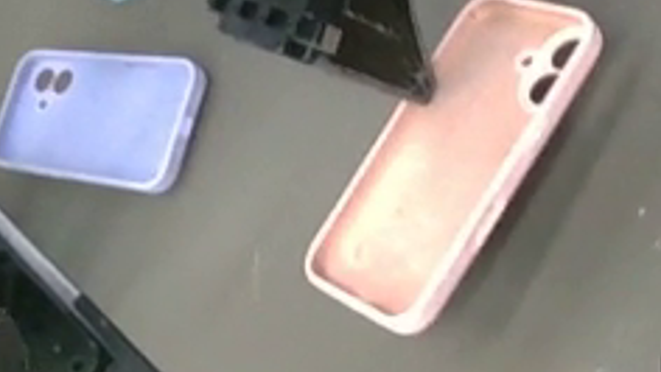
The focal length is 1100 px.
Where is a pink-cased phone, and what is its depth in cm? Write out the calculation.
Position in the image: (421, 205)
Endpoints: (356, 309), (549, 3)
Span in the image = sqrt((549 - 356)^2 + (309 - 3)^2) = 362 px
Real span: about 16.1 cm
Depth = focal length * real span / span in the image = 1100 * 16.1 / 362 = 48.9 cm
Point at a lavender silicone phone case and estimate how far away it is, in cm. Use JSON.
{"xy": [105, 121], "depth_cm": 62.8}
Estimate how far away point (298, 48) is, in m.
0.416
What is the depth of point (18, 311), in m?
0.601
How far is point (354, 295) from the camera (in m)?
0.497
